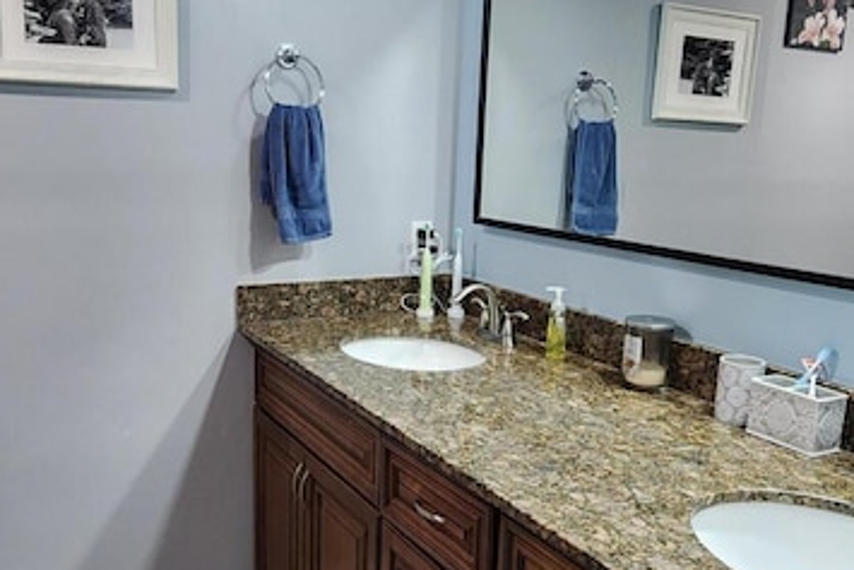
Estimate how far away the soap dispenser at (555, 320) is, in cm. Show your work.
Endpoints: (558, 286), (554, 361)
Physical size ≈ 18.4 cm
Size in the image = √((558 - 554)² + (361 - 286)²) = 75 px
Focal length ≈ 840 px
Distance from the camera = focal length × physical size / size in the image = 840 × 18.4 / 75 = 206.1 cm
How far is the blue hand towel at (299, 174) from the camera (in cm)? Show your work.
Endpoints: (287, 103), (299, 246)
Physical size ≈ 37.4 cm
Size in the image = √((299 - 287)² + (246 - 103)²) = 144 px
Distance from the camera = focal length × physical size / size in the image = 840 × 37.4 / 144 = 218.2 cm
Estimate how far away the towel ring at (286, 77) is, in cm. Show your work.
Endpoints: (249, 88), (325, 88)
Physical size ≈ 20.3 cm
Size in the image = 325 - 249 = 76 px
Distance from the camera = focal length × physical size / size in the image = 840 × 20.3 / 76 = 224.4 cm
